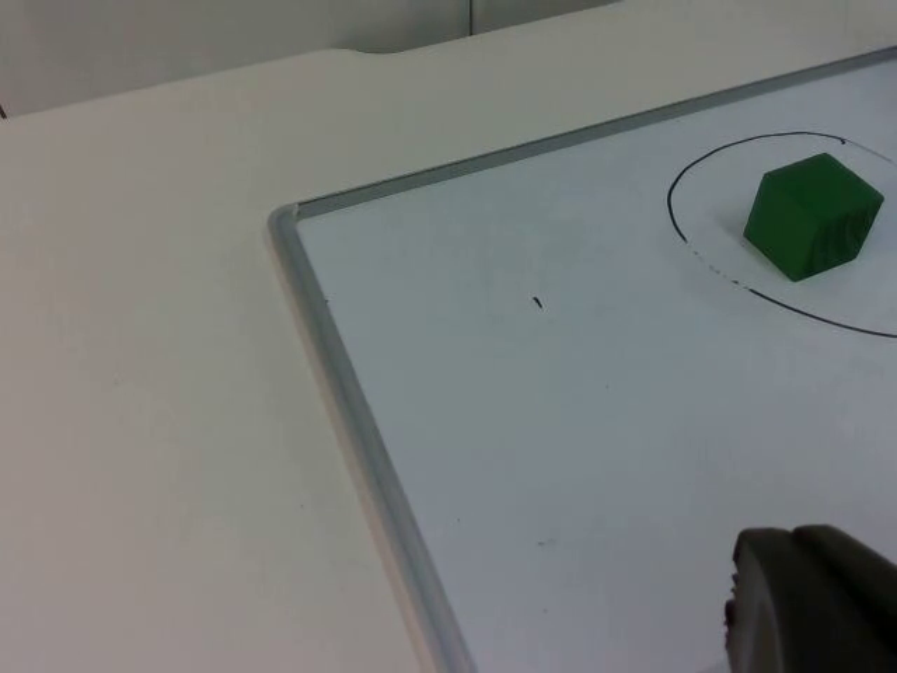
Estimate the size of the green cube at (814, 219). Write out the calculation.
Actual span ~ 7.6 cm
Endpoints: (763, 180), (857, 253)
Span in the image = sqrt((857 - 763)**2 + (253 - 180)**2) = 119 px
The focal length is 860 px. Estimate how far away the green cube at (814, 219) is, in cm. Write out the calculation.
Distance from the camera = focal length * actual span / span in the image = 860 * 7.6 / 119 = 54.9 cm
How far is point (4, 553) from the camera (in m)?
0.417
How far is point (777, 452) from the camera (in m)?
0.452
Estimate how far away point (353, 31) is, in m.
0.760
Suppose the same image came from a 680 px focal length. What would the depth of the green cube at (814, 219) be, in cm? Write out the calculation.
Distance from the camera = focal length * actual span / span in the image = 680 * 7.6 / 119 = 43.4 cm
